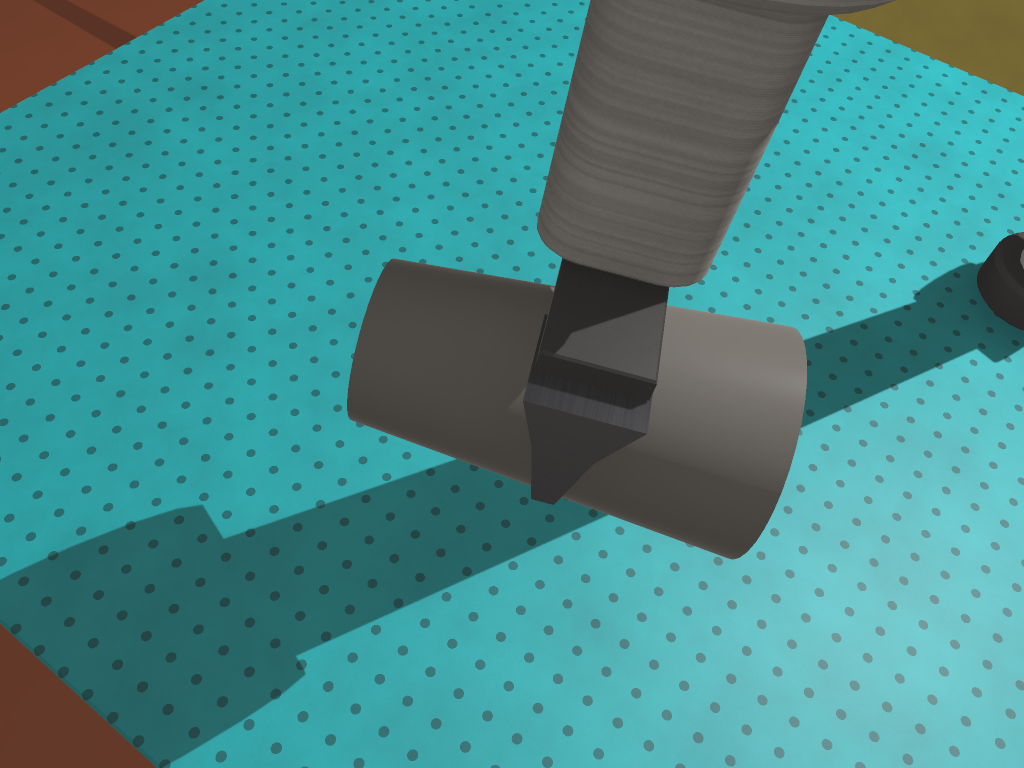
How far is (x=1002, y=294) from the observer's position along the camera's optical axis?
0.674 meters

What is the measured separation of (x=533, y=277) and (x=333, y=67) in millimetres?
313

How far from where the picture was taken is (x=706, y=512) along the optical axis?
0.712 ft

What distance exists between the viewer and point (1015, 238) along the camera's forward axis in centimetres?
69.2

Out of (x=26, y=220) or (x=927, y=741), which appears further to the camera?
(x=26, y=220)

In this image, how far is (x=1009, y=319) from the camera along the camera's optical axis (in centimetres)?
67.8

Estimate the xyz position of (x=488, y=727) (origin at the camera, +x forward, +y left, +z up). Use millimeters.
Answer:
(482, 13, -192)

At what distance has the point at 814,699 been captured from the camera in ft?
1.654

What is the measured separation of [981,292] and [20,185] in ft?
2.554

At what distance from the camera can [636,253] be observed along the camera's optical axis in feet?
0.545

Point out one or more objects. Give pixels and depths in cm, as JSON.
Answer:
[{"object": "cup", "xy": [668, 481], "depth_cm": 21.5}]

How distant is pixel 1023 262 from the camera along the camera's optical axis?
0.673 m

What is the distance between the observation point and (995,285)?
0.679 m

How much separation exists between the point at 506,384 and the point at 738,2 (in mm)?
113

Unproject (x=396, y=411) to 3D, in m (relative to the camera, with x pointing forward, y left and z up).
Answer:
(0.224, 0.030, -0.007)

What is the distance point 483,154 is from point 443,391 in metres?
0.577

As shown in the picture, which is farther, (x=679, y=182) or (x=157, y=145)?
(x=157, y=145)
